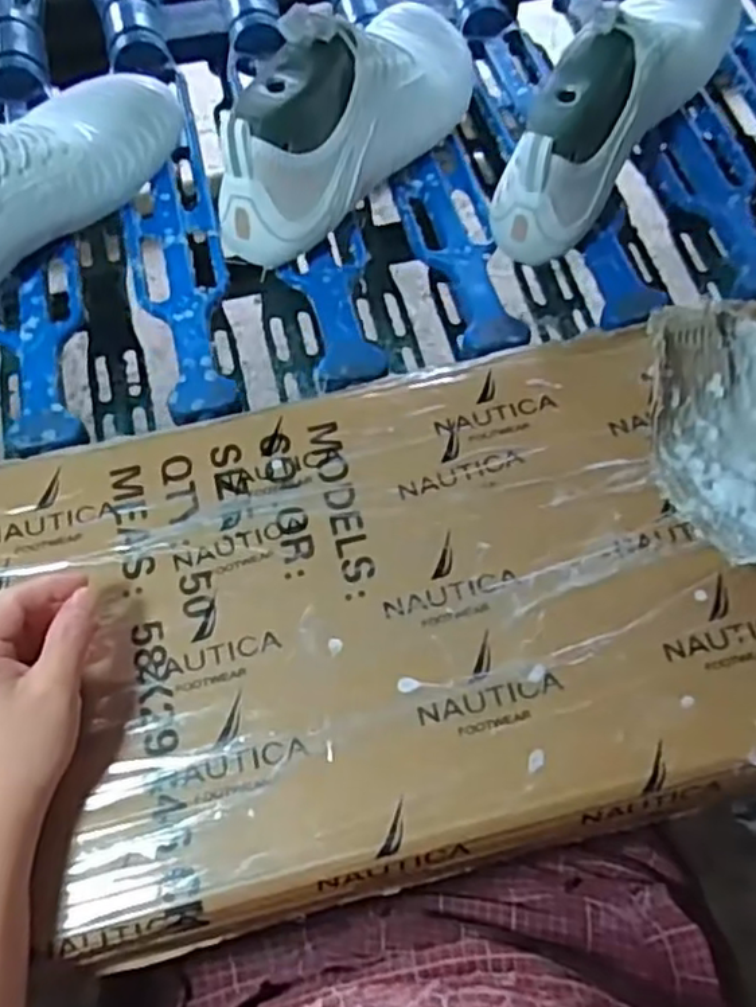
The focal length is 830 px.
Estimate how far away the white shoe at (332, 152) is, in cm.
55.6
